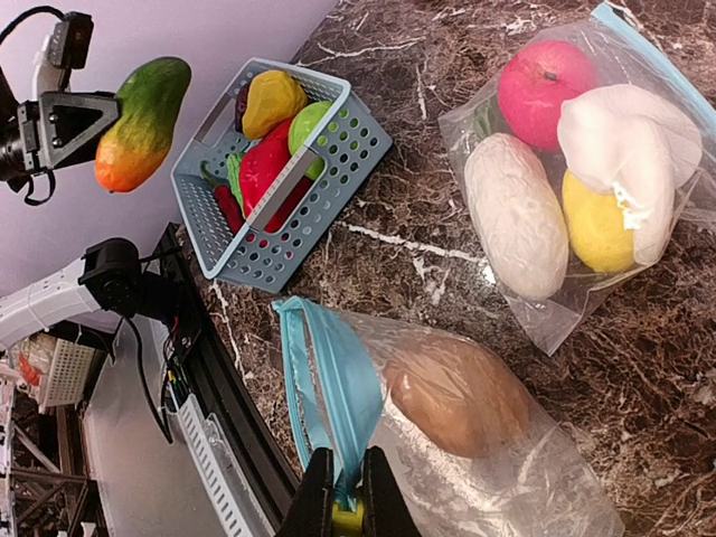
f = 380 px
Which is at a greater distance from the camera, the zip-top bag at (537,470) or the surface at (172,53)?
The surface at (172,53)
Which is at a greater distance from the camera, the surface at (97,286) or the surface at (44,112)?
The surface at (97,286)
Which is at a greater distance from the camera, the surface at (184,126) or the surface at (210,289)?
The surface at (184,126)
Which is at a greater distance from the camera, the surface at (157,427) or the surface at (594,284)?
The surface at (157,427)
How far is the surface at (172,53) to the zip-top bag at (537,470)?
Roughly 68.9 centimeters
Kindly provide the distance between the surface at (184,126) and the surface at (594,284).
Roughly 62.5 centimeters
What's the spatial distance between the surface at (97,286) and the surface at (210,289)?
Roughly 14.9 centimeters
